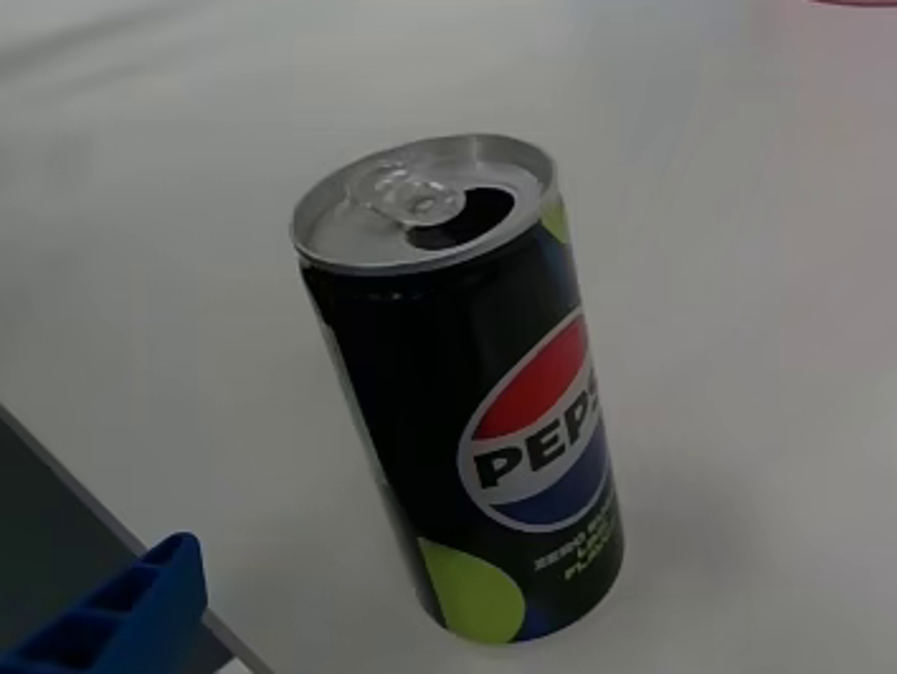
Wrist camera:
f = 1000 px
Input: Width across the can at pixel (452, 310), please.
A) 5 mm B) 22 mm C) 10 mm D) 48 mm
Output: D) 48 mm
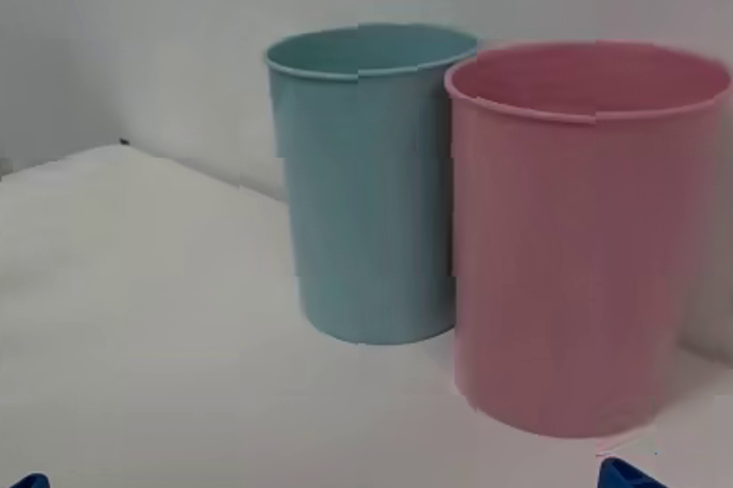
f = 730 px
Input: Width across the pink bin at pixel (579, 208), please.
A) 246 mm B) 143 mm C) 423 mm
Output: B) 143 mm
